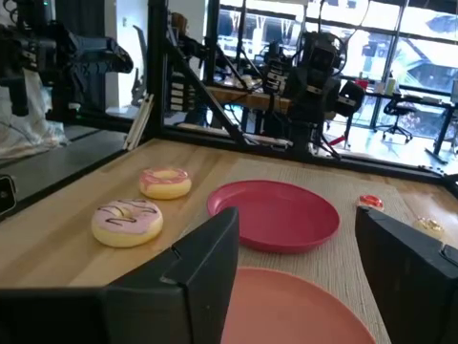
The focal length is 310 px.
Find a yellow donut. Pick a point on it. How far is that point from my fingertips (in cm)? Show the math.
Where the fingertips would meet: pixel (306, 225), depth ≈ 10.9 cm
Yellow donut: pixel (165, 182), depth ≈ 48.3 cm
Forward = object depth - fingertip depth = 48.3 - 10.9 = 37.4 cm
Right of the fingertips ≈ -18.3 cm
Down from the fingertips ≈ -0.2 cm
Total distance = √(forward² + right² + down²) = √(37.4² + (-18.3)² + (-0.2)²) = 41.6 cm
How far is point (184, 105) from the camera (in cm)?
77.4
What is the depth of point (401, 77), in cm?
422.4
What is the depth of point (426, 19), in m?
4.013
